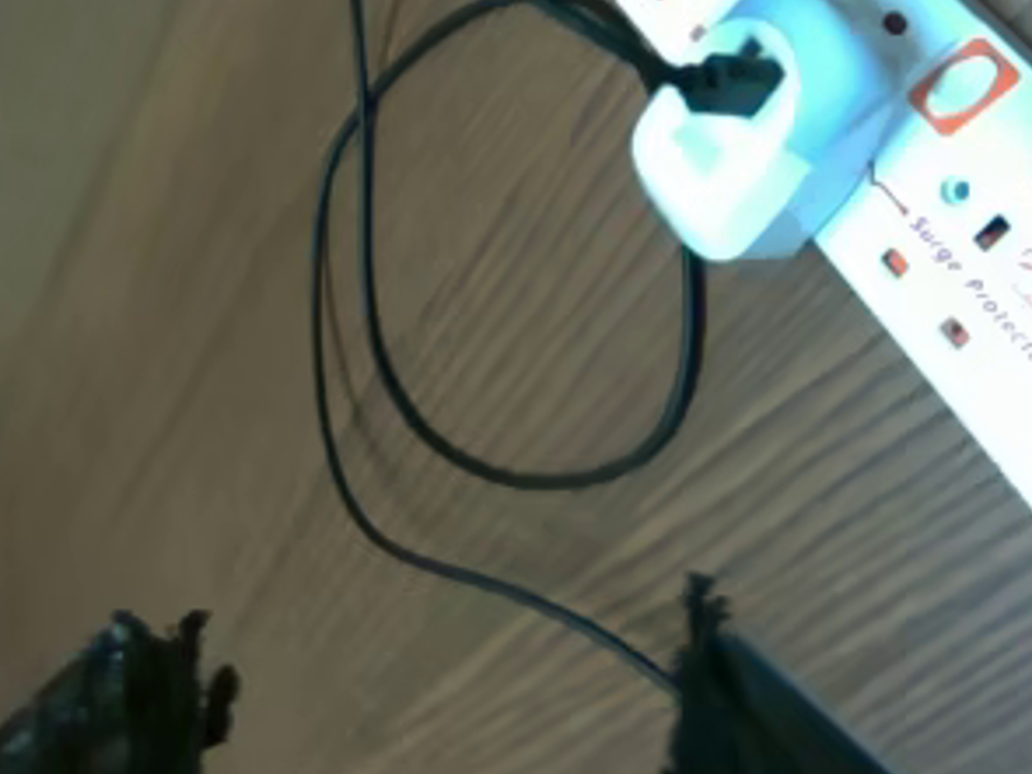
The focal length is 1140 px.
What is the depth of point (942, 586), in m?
0.300
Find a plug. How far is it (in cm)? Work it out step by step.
Pixel: (764, 120)
Endpoints: (675, 234), (853, 27)
Size in pixels = √((853 − 675)² + (234 − 27)²) = 273 px
True size ≈ 6.7 cm
Distance from the camera = focal length × true size ÷ size in pixels = 1140 × 6.7 ÷ 273 = 28.0 cm
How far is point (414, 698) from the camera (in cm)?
46.4
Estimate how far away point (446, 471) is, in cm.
45.0
